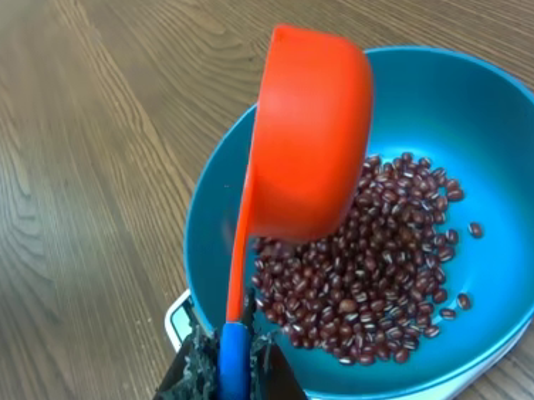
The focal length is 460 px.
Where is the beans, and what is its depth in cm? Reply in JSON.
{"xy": [364, 278], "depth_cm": 22.9}
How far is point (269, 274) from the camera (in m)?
0.253
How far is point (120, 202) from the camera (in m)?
0.435
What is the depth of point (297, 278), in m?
0.241
